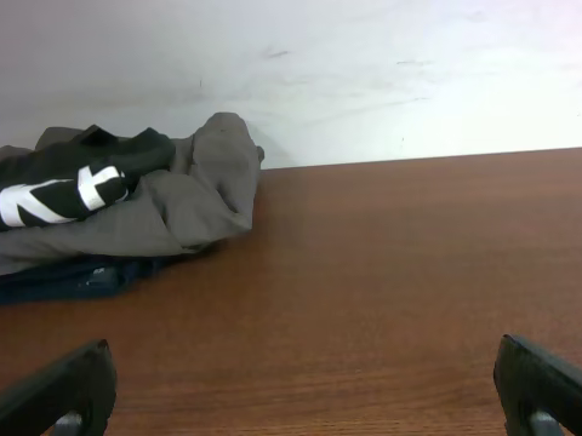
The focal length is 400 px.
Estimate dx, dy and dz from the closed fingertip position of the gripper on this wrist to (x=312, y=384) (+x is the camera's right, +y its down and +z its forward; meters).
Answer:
(0.012, 0.087, 0.189)

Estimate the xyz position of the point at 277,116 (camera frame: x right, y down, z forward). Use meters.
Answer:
(-0.020, -0.153, 0.596)

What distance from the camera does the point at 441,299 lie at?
344 mm

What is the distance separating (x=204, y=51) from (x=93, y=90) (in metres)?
0.177

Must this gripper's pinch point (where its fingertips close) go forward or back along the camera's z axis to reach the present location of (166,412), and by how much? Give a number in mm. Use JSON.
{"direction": "forward", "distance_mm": 184}

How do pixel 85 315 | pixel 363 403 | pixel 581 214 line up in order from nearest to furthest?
1. pixel 363 403
2. pixel 85 315
3. pixel 581 214

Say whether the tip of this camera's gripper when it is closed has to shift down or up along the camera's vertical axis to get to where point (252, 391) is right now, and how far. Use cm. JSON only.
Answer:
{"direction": "down", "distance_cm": 9.2}

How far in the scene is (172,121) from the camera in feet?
1.985

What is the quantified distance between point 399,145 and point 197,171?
12.97 inches

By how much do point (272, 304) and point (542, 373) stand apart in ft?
0.986

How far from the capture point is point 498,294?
0.341 metres

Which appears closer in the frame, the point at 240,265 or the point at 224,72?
the point at 240,265

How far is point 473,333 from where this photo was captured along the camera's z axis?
30.8cm

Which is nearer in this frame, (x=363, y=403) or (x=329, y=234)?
(x=363, y=403)

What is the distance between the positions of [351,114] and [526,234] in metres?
0.297

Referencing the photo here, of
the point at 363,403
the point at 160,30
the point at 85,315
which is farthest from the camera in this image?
the point at 160,30

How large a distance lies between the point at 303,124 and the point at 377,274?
0.301 metres

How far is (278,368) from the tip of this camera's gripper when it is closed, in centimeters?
22.1

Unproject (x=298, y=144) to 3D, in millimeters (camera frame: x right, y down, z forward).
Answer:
(13, -114, 616)

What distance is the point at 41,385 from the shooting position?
0.236 feet

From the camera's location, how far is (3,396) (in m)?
0.068

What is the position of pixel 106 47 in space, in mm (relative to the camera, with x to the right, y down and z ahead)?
(-257, -237, 556)

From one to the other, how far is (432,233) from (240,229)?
216 millimetres

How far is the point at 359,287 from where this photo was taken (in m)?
0.370

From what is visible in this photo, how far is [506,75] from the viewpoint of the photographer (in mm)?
549

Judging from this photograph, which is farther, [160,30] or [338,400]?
[160,30]

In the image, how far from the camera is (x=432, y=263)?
1.278 ft
